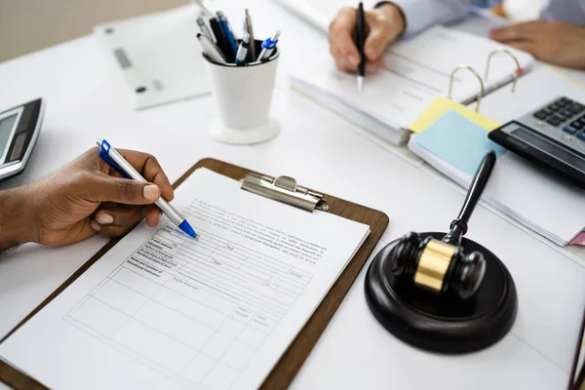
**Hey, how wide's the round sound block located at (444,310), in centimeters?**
Roughly 12.2 cm.

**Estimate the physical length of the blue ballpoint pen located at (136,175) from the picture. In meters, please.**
Somewhere around 0.130 m.

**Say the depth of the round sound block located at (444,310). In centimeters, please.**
It's roughly 57.3 cm from the lens.

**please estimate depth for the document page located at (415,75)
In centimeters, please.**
Roughly 87.1 cm from the viewpoint.

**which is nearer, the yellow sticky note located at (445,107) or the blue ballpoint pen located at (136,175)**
the blue ballpoint pen

